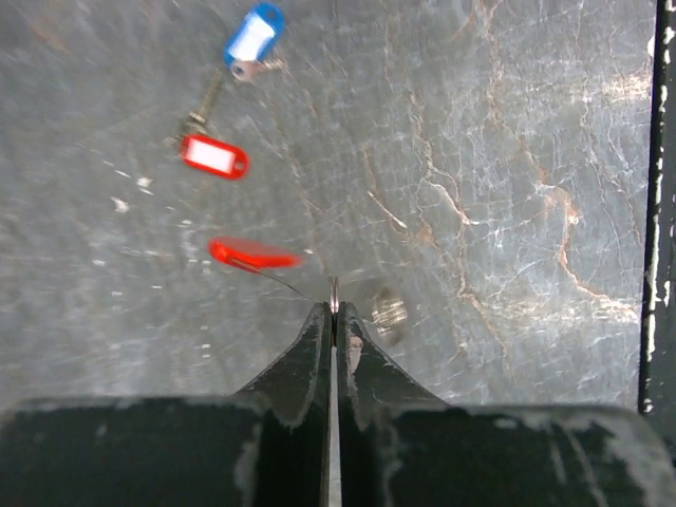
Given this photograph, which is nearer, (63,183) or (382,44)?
(382,44)

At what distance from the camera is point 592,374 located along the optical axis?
0.291 m

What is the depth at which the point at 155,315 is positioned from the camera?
0.332 metres

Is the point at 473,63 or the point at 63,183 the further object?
the point at 63,183

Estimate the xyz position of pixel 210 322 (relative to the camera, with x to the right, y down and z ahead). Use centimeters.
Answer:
(-9.1, 4.9, 32.6)

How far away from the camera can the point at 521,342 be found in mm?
295

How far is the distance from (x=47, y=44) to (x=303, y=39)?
0.186 m

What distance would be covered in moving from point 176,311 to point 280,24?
0.208 metres

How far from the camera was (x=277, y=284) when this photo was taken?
31.6cm

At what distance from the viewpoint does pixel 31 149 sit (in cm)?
33.3

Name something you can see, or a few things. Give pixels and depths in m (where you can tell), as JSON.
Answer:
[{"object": "thin metal keyring", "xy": [335, 294]}, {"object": "red-and-white tagged key", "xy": [213, 156], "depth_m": 0.309}, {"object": "small silver key", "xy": [389, 312], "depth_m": 0.306}, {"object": "blurred red tag", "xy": [254, 255], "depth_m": 0.316}, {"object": "blue tagged key", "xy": [254, 34], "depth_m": 0.293}]

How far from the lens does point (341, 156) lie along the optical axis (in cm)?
30.0

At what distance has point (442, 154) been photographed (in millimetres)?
290

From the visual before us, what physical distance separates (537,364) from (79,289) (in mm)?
328

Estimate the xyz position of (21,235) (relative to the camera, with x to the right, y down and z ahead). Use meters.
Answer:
(-0.238, -0.014, 0.342)

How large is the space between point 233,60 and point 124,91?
0.084 metres

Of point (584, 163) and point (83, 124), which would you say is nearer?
point (584, 163)

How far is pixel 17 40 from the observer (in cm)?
32.5
